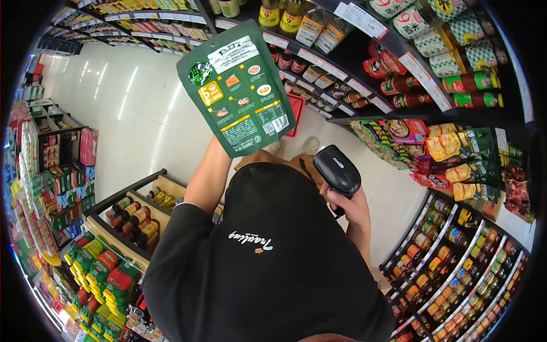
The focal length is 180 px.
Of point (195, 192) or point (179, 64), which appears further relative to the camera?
point (195, 192)

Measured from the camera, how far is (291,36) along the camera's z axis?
1.477ft

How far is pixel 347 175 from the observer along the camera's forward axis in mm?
295

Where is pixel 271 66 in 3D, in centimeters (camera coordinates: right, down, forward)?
(-0.3, -20.8, 30.2)

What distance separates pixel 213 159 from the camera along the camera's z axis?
1.251ft

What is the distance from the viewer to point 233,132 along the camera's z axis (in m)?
0.346

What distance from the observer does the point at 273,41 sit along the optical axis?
0.483 metres

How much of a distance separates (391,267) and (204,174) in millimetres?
2139

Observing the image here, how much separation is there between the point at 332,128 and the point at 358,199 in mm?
1106

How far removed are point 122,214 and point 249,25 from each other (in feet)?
3.210

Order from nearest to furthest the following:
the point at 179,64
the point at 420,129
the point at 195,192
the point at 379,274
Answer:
the point at 179,64, the point at 195,192, the point at 420,129, the point at 379,274

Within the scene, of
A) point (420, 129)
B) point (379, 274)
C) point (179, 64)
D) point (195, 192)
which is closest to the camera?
point (179, 64)

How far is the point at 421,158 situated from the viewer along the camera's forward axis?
0.655 meters

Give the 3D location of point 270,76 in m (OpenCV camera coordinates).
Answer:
(-0.005, -0.187, 0.307)

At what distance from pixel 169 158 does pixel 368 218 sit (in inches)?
69.16

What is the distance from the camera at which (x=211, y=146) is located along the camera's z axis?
0.384 metres

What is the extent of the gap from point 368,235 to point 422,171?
0.617 m

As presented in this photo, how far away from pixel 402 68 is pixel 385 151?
60.3 centimetres

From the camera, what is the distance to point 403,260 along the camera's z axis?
1360 mm

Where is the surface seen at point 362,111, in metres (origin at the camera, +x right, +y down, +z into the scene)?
(0.455, -0.308, 0.771)

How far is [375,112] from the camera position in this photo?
2.174 feet

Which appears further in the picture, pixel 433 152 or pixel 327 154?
pixel 433 152

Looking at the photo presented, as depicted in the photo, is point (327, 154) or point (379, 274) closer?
point (327, 154)
